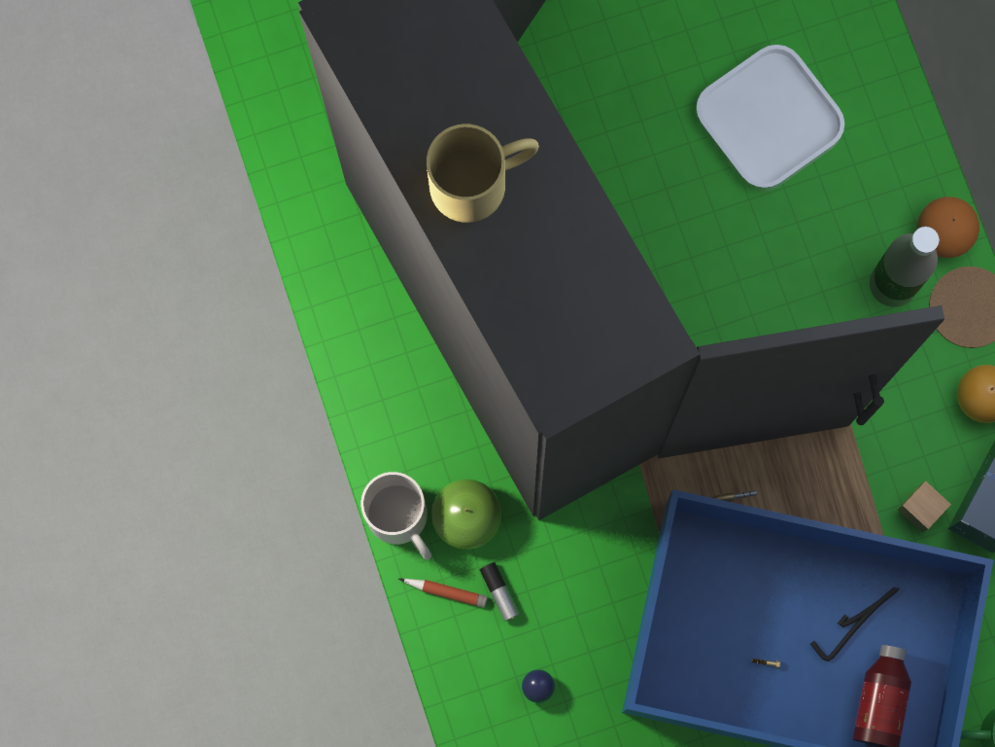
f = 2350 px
[request] How far does the camera sit from the tray at <770, 118>? Answer in metres. Just the number.
[reply] 2.94
[request] What's the distance from my viewpoint to the mug at <984, 731>? Answer in metres. Just the number.
[reply] 2.74
[request] Compare the depth of pixel <111, 137> and the block at <924, 507>. Which is farther?
[reply] pixel <111, 137>
